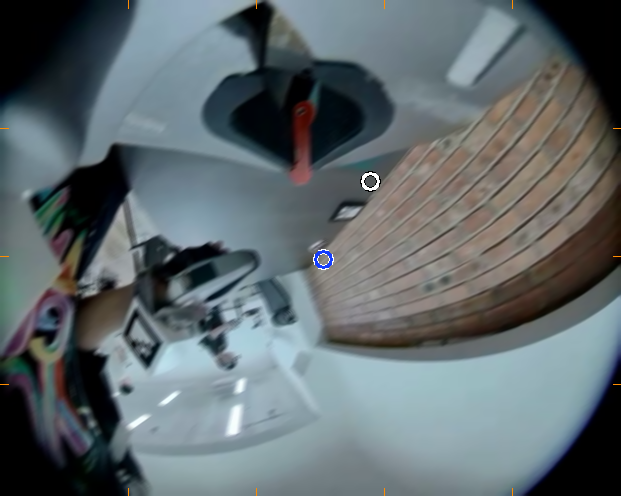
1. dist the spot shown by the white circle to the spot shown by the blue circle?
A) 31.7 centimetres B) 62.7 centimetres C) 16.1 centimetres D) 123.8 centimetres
B
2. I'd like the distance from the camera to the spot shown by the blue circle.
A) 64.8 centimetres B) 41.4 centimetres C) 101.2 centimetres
C
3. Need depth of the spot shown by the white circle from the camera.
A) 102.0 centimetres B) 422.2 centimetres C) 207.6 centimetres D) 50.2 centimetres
D
